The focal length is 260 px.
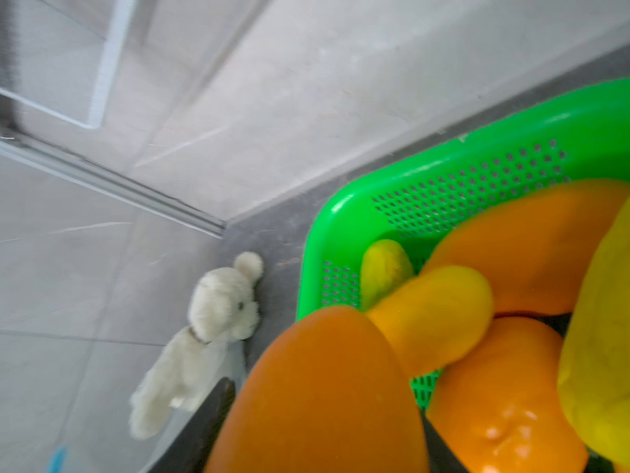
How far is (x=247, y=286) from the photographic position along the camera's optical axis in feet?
1.433

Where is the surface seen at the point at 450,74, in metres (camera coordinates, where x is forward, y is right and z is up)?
(0.286, 0.145, 0.162)

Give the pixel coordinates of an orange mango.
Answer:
(323, 389)

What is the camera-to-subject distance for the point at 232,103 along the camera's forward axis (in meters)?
0.349

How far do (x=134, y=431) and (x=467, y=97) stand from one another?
56.4 cm

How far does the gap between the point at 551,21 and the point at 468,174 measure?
0.553ft

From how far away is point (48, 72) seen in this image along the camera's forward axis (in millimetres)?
229

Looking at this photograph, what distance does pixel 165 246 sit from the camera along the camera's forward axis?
2.015 ft

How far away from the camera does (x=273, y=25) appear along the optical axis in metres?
0.260

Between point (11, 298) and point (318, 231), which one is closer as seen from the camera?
point (318, 231)

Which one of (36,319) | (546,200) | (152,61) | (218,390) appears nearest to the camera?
(218,390)

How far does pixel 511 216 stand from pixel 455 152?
0.055 metres

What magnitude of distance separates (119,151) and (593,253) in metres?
0.616

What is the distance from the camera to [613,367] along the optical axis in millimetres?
109

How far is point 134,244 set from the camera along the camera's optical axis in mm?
569

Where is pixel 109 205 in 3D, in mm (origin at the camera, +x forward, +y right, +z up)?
(548, -433, 61)

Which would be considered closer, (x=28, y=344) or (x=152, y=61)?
(x=152, y=61)

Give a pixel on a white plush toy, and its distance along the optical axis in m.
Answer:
[212, 323], 0.379 m

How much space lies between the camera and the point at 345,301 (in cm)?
26.6
